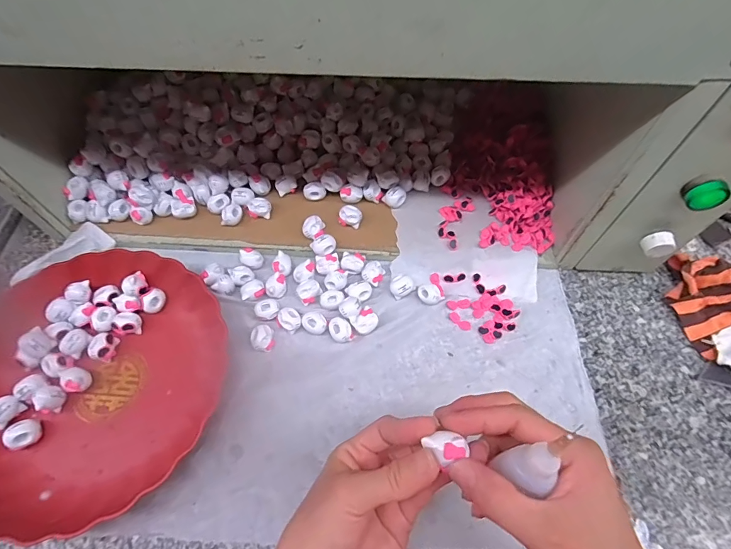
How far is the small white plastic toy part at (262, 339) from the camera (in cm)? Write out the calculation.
Opposite edges: (263, 324), (263, 351)
Actual size ≈ 2.7 cm
Size in pixels = 351 - 324 = 27 px
Focal length ≈ 400 px
Depth = focal length · actual size / size in pixels = 400 · 2.7 / 27 = 40.0 cm
